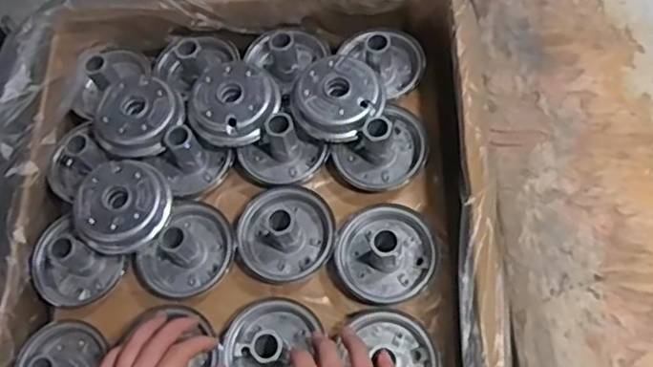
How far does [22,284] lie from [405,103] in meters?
0.410

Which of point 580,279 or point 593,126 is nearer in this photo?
point 580,279

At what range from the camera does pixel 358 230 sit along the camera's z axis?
2.037ft

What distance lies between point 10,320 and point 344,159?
34.1 centimetres

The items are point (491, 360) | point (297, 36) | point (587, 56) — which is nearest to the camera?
point (491, 360)

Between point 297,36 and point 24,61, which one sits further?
point 297,36

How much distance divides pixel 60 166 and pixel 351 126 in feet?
1.013

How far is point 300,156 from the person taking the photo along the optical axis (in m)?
0.668

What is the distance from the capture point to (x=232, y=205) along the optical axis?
26.22 inches

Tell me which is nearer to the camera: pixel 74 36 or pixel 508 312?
pixel 508 312

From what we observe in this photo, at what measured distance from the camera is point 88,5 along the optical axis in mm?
662

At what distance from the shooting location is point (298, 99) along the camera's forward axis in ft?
2.111

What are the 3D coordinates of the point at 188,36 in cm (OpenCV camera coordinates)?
(-15.0, -15.9, 71.4)

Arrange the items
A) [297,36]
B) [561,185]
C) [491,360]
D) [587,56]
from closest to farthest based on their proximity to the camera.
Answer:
[491,360] < [561,185] < [587,56] < [297,36]

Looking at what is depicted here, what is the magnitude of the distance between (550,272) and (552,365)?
77mm

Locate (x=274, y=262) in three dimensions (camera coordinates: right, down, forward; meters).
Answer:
(-0.049, 0.074, 0.623)

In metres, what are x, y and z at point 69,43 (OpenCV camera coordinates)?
(-0.271, -0.148, 0.695)

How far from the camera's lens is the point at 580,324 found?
53.2cm

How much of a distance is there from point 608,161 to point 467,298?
0.196 m

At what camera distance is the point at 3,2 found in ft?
3.815

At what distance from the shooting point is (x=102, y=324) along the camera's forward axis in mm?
624

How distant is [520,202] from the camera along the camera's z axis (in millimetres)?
586

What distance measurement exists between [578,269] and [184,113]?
39.7cm
